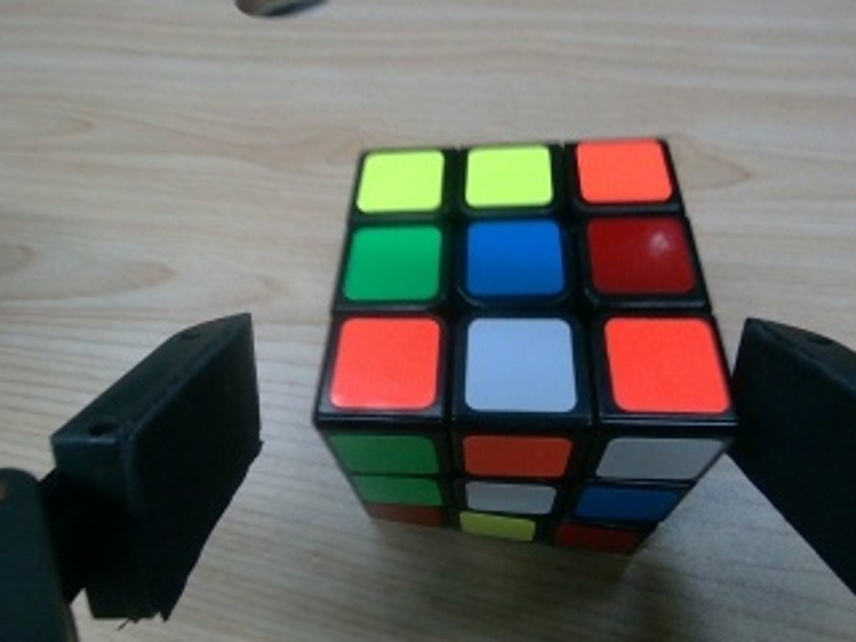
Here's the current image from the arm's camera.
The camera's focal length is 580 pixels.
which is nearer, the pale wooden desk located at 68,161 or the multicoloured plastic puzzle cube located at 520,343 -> multicoloured plastic puzzle cube
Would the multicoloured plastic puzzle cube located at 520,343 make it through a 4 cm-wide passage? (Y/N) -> N
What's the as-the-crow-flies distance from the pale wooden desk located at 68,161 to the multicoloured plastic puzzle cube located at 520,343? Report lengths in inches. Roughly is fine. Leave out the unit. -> 8
